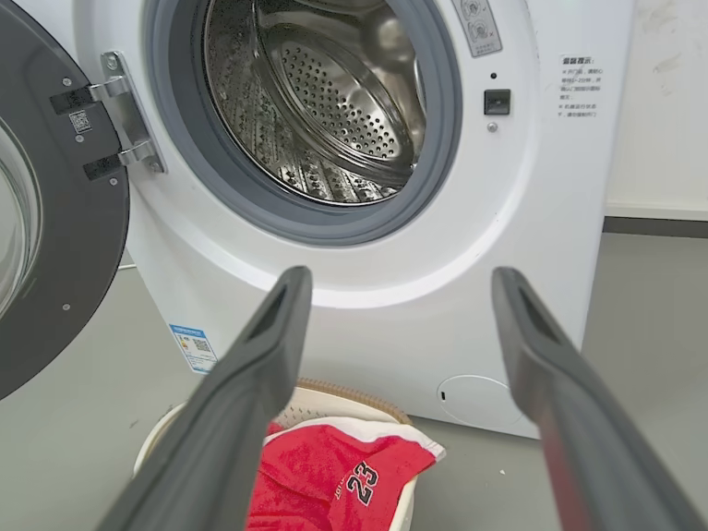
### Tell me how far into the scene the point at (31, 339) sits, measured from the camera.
52.5 centimeters

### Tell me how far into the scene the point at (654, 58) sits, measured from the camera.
78.0 centimeters

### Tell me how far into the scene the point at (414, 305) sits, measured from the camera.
53.4 centimeters

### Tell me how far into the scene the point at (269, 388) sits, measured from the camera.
8.7 centimeters

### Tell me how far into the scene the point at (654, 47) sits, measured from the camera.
77.0 centimeters

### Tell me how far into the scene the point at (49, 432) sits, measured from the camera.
81.3 centimeters

